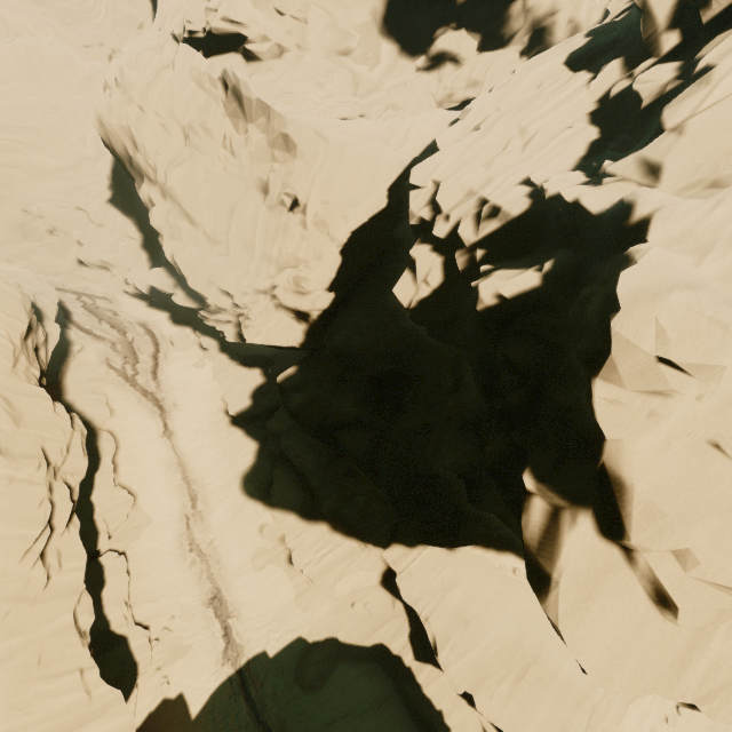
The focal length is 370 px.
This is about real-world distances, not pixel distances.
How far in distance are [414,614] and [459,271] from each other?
1810 cm

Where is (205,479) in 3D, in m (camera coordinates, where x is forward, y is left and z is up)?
(23.38, 10.26, -7.27)

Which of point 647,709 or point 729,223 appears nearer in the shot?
point 729,223

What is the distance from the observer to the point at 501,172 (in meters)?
12.6

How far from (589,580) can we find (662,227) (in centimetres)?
582

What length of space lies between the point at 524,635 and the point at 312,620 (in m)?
11.1

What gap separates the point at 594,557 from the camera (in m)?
5.61

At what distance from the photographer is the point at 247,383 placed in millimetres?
28078

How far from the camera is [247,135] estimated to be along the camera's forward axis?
19.8m

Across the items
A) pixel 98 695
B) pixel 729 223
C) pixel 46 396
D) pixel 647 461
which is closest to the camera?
pixel 647 461

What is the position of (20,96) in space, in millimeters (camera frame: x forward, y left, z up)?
(30062, 28418, 22124)

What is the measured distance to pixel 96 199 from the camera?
29156mm

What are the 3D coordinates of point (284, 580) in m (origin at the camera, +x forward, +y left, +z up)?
(20.97, 4.69, -12.29)

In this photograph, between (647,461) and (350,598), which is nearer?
(647,461)

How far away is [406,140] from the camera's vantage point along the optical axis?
20234mm

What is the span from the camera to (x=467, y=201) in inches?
487

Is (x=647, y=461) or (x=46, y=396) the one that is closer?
(x=647, y=461)

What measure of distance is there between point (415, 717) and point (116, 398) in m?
25.0

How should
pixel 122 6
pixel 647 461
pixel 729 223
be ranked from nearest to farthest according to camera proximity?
pixel 647 461 → pixel 729 223 → pixel 122 6

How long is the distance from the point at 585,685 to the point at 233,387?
26.7 metres

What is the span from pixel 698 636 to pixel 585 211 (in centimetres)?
818

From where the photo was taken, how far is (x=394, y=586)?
2081 centimetres

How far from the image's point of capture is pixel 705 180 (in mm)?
7484
